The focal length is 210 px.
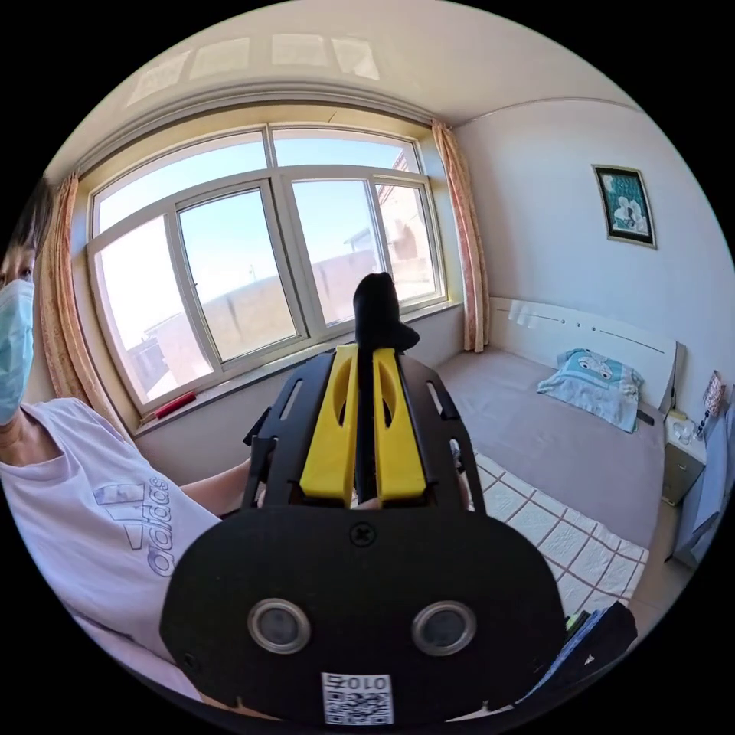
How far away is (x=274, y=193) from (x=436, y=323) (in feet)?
5.656

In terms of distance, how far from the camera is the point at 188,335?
1130mm

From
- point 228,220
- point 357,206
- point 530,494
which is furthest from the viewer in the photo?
point 357,206

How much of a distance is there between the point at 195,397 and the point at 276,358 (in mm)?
638

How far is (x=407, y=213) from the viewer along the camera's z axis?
1.744 metres

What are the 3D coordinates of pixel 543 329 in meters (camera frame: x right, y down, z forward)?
(1.635, -0.394, 1.579)

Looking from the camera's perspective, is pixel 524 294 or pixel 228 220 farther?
pixel 524 294

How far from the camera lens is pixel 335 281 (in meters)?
1.609

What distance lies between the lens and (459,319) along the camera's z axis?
6.704ft

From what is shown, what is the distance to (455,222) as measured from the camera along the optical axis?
5.297 ft

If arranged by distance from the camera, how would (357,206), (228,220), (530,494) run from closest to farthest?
1. (530,494)
2. (228,220)
3. (357,206)

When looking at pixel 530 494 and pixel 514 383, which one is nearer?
pixel 530 494

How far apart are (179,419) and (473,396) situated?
80.74 inches

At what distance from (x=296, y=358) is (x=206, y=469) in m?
1.036

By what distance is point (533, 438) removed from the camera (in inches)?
40.38

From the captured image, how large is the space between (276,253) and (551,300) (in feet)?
7.584

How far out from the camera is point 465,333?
81.57 inches

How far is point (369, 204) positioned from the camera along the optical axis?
59.76 inches

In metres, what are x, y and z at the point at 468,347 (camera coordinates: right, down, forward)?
(1.053, -0.251, 2.099)

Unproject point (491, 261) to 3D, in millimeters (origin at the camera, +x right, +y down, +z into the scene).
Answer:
(1248, -1110, 1776)

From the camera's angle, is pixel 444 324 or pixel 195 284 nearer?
pixel 195 284

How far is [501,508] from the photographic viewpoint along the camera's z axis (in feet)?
2.417

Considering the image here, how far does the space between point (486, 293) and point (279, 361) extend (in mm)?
1990
